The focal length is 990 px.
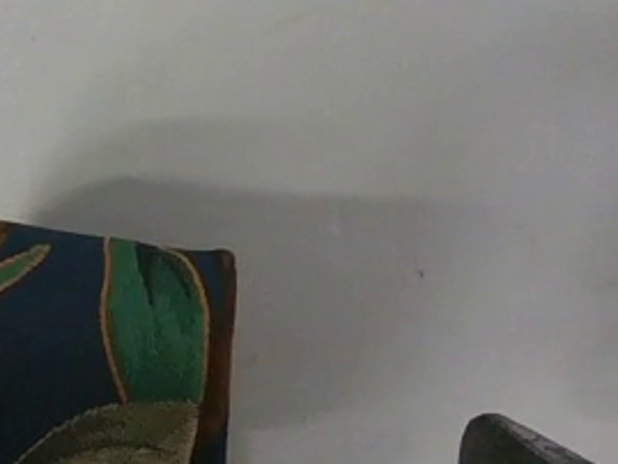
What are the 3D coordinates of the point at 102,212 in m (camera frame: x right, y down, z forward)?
(-0.034, -0.003, 0.158)

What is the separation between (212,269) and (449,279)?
0.166 ft

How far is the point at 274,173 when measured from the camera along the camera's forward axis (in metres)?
0.16

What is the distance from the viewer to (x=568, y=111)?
0.17 metres

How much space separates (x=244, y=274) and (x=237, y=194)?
0.045ft

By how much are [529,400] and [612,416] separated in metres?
0.02

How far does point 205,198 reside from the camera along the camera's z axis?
16.0 centimetres

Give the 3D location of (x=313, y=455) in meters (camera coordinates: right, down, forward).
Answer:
(0.000, 0.040, 0.175)

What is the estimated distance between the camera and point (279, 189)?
0.530ft

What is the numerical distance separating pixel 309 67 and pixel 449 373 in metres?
0.06

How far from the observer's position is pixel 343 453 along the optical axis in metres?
0.18

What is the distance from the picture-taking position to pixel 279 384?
6.71 inches

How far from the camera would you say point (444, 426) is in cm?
17.8

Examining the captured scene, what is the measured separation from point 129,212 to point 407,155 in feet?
0.15

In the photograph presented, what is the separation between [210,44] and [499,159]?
50 mm

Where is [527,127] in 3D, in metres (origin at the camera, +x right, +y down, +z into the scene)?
(0.034, -0.016, 0.165)

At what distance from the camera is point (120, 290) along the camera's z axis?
5.06 inches

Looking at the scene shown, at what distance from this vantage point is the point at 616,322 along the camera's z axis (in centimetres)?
17.7
